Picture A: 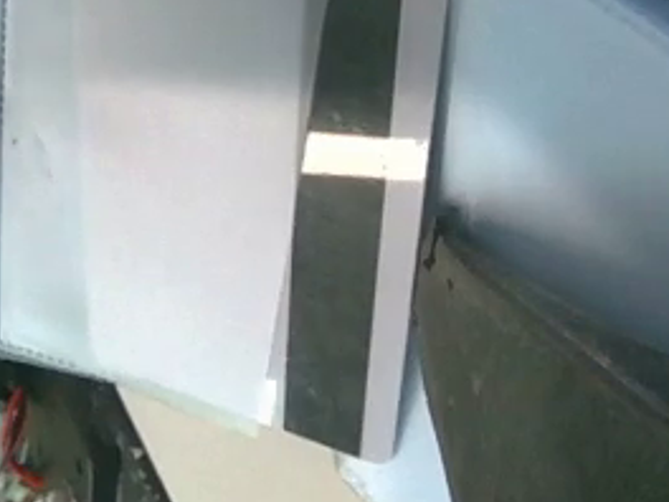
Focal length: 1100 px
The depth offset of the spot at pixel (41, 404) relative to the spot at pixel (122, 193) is 21.5 cm.
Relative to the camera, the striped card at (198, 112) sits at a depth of 15.3 cm.
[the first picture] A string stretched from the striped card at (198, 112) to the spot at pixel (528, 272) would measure 4.9 cm.
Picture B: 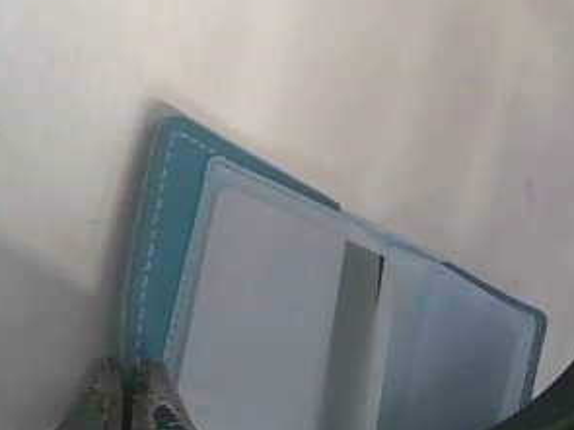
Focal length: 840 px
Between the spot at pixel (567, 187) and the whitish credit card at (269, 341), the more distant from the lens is the spot at pixel (567, 187).
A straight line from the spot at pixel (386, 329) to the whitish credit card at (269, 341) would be 4.2 cm long.
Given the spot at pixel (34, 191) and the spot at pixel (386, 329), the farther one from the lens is the spot at pixel (386, 329).
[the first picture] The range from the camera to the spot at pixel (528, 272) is 14.0 cm.
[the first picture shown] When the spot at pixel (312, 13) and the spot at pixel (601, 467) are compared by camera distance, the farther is the spot at pixel (312, 13).
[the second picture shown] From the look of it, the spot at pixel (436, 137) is 23.1 cm from the camera.
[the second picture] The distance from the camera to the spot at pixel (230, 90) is 17.2 cm.
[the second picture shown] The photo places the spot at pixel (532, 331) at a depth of 27.3 cm.
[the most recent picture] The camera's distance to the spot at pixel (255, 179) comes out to 17.6 cm.
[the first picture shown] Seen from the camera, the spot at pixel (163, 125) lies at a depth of 15.7 cm.
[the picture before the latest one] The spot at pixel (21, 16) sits 15.8 cm from the camera.
